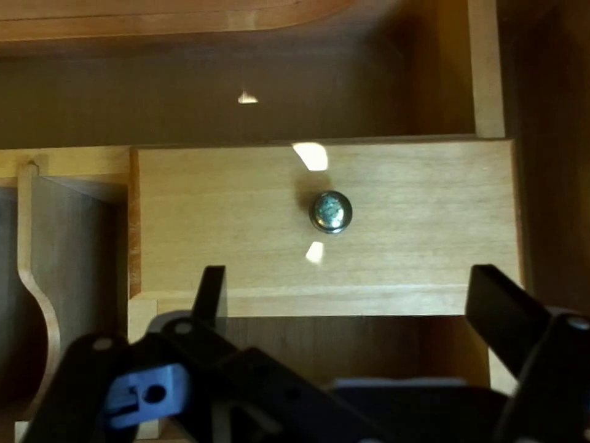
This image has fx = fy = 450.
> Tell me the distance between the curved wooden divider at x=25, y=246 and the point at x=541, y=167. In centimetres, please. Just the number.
40.1
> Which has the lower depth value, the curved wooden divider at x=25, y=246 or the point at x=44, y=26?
curved wooden divider at x=25, y=246
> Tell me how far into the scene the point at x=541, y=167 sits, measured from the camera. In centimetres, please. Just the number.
40.0
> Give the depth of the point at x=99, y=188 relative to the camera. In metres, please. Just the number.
0.316
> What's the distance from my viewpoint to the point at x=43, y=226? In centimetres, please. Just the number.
27.4
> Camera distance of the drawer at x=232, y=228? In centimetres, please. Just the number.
25.3
